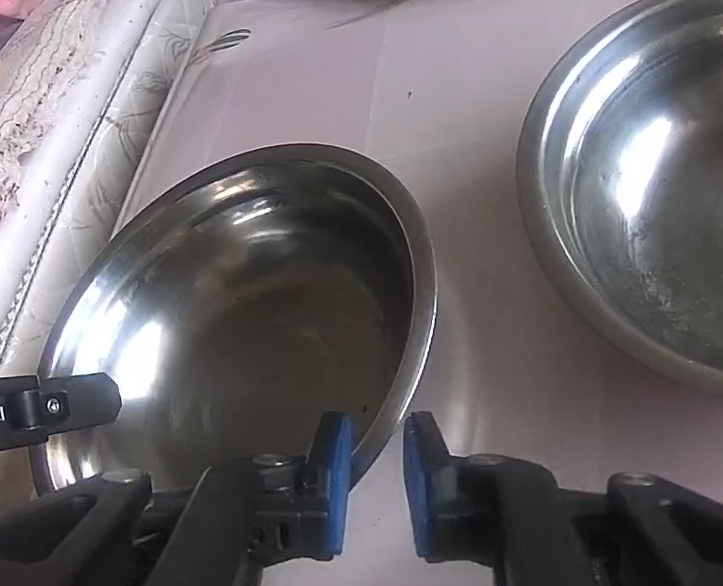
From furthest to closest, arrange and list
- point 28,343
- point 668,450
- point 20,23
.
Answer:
point 20,23 > point 28,343 > point 668,450

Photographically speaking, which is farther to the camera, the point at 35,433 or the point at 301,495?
the point at 35,433

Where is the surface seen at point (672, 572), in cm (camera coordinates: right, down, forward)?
(3.3, 3.0, 6.4)

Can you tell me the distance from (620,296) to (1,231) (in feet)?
1.230

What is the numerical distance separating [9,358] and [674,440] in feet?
1.294

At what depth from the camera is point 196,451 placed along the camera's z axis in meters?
0.214

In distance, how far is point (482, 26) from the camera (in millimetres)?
326

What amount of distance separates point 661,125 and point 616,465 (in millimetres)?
119

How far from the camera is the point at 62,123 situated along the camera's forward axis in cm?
46.0

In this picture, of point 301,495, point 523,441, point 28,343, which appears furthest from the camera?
point 28,343

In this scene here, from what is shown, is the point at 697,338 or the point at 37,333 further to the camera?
the point at 37,333

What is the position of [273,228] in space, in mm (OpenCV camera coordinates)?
(-31, -23, 239)

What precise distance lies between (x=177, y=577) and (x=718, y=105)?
234 millimetres

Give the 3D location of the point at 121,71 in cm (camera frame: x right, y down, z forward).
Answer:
(-20.1, -18.4, 52.8)

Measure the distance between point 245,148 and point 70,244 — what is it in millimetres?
193

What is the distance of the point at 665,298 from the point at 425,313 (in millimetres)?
84

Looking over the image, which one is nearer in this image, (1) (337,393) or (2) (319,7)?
(1) (337,393)

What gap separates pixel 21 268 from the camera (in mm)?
421

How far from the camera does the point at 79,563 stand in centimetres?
6.6

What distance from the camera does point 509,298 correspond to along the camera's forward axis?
239 millimetres

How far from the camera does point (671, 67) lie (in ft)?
0.718

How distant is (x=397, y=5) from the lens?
0.384 m

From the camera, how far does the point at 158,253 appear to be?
9.48 inches
